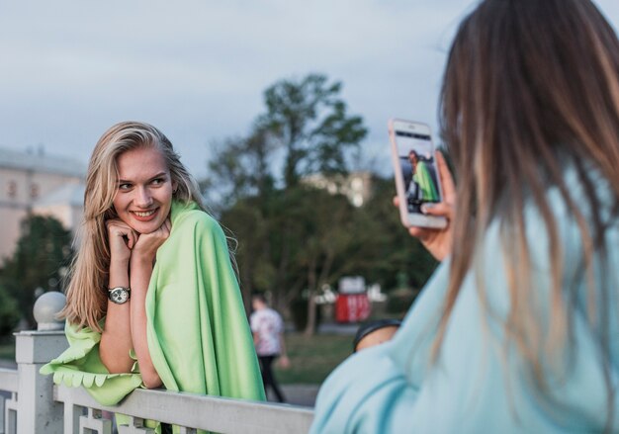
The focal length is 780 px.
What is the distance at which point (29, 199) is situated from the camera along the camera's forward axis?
76.7 m

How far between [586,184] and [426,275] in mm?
48653

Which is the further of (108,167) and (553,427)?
(108,167)

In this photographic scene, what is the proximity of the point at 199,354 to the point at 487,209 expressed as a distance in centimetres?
144

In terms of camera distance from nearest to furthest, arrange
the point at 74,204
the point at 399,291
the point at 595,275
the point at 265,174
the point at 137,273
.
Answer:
1. the point at 595,275
2. the point at 137,273
3. the point at 265,174
4. the point at 399,291
5. the point at 74,204

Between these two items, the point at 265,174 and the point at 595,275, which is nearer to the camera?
the point at 595,275

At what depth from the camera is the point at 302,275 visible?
42.2m

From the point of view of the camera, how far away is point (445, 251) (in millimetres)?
1579

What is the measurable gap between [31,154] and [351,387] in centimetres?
8320

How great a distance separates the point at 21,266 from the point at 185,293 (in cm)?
5395

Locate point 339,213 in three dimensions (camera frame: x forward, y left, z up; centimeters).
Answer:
(3925, -152, 20)

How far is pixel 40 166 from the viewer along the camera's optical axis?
7806 cm

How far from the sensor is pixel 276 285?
135 ft

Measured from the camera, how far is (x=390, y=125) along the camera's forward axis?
1721 millimetres

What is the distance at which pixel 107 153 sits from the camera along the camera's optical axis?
2697 mm

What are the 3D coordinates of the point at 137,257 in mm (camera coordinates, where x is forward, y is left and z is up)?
(2691, 592, -140)

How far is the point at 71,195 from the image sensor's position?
72.6 m

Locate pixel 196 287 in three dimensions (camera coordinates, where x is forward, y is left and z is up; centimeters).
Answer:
(248, 36, -22)

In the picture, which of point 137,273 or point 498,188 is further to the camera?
point 137,273

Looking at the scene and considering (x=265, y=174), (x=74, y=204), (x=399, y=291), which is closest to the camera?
(x=265, y=174)

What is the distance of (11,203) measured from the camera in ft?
246

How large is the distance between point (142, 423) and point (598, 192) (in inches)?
69.9

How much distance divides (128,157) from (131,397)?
82 cm
